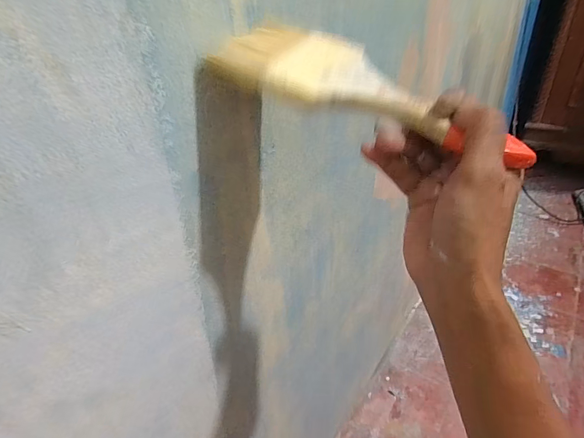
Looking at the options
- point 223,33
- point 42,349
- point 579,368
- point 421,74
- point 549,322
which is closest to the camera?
point 42,349

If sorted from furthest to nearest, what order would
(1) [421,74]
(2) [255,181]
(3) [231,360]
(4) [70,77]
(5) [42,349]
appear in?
(1) [421,74] > (3) [231,360] > (2) [255,181] > (5) [42,349] > (4) [70,77]

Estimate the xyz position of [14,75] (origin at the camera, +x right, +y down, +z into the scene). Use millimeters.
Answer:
(-130, -67, 171)

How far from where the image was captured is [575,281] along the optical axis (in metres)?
1.015

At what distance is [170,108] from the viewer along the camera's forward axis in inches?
9.57

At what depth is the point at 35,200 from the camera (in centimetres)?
19.2

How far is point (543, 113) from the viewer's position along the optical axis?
4.907ft

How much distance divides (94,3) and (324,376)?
56.5 cm

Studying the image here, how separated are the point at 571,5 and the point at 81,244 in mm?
1801

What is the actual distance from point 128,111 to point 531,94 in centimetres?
176.9

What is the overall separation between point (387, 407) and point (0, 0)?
0.842m

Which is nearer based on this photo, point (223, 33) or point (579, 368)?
point (223, 33)

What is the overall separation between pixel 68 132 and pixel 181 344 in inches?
7.54

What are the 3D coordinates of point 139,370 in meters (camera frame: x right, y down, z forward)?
(-0.116, 0.115, 0.278)

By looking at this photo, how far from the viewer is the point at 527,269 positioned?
108.3 centimetres

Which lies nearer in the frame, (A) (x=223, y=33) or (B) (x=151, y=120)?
(B) (x=151, y=120)

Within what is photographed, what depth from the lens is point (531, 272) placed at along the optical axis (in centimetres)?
106.8

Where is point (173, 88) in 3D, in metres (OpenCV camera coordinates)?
(-0.078, -0.086, 0.240)

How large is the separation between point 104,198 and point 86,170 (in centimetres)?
2.1

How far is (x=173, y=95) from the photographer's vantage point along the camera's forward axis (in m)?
0.242

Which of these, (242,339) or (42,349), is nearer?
(42,349)

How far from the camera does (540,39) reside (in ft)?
4.817

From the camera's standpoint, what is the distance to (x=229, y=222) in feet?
1.045
